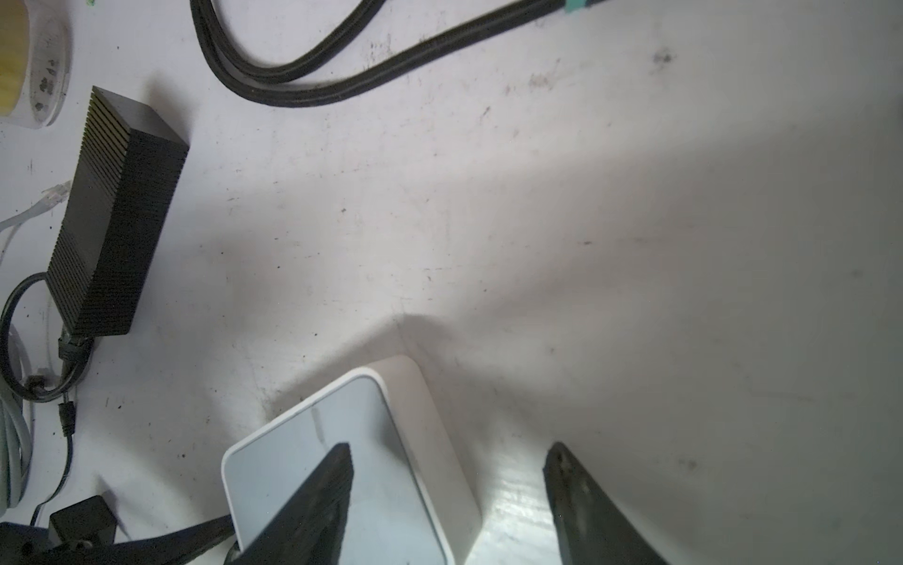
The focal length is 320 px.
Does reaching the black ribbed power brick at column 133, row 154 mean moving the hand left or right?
left
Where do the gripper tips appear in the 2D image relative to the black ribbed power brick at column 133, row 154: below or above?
below
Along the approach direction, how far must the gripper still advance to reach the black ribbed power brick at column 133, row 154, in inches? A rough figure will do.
5
